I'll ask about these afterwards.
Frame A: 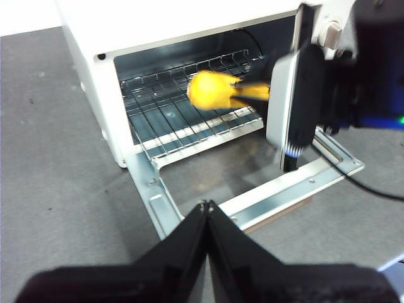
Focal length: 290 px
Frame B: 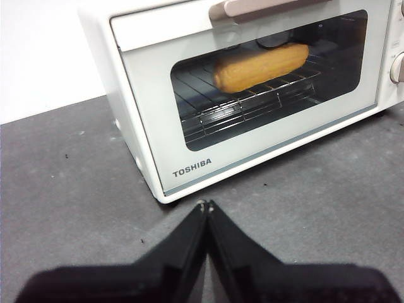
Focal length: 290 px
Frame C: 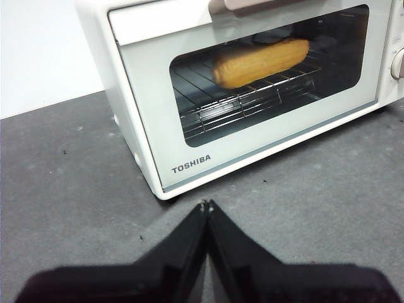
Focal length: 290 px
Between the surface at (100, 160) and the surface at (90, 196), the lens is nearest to the surface at (90, 196).
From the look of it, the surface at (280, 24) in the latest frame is 25.2 cm from the camera.
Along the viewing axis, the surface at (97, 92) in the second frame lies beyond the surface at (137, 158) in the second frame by 40.2 cm.
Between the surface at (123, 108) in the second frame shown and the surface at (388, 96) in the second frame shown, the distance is 32.5 cm.
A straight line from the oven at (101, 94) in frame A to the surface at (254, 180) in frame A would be 24.0 cm long.
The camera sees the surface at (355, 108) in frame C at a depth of 35.3 cm.
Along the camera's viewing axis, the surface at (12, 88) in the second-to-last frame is 62.6 cm out.
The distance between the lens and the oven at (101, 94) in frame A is 29.8 cm.
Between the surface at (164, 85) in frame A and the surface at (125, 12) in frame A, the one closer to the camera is the surface at (125, 12) in frame A.
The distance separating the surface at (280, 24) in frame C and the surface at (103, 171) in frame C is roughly 28.6 cm.
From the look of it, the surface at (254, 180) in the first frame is 42.2 cm from the camera.
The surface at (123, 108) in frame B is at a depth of 25.6 cm.
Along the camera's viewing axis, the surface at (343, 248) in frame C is 23.8 cm out.
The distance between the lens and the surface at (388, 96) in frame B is 36.6 cm.
